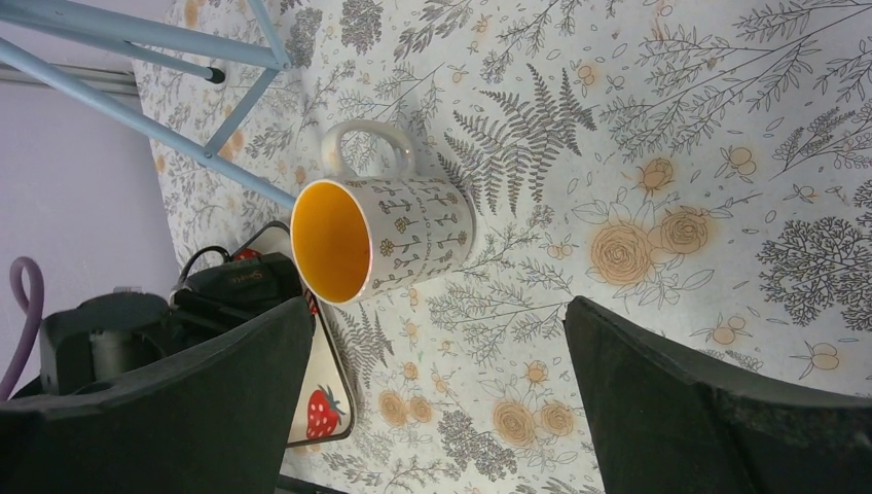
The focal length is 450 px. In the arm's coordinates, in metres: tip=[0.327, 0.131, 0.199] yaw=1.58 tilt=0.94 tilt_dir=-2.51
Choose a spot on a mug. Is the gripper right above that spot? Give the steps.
Mug: at (379, 226)
Going straight down, the gripper lands at: (620, 243)
Gap right in the image ~ -0.115 m
Gap up in the image ~ 0.013 m
Image right, in the arm's axes = (cos(yaw), sin(yaw)) = (cos(1.58), sin(1.58)) = (-0.009, 1.000)
Image up, in the arm's axes = (-sin(yaw), cos(yaw)) = (-1.000, -0.009)
Move = gap right * image right + gap up * image up = -0.115 * (-0.009, 1.000) + 0.013 * (-1.000, -0.009) = (-0.012, -0.115) m
Goal = tip + move = (0.327, 0.131) + (-0.012, -0.115) = (0.315, 0.016) m
Length of the move = sqrt((-0.012)**2 + (-0.115)**2) = 0.116 m
Lined up (within 0.02 m)? 0.116 >= 0.02, so no
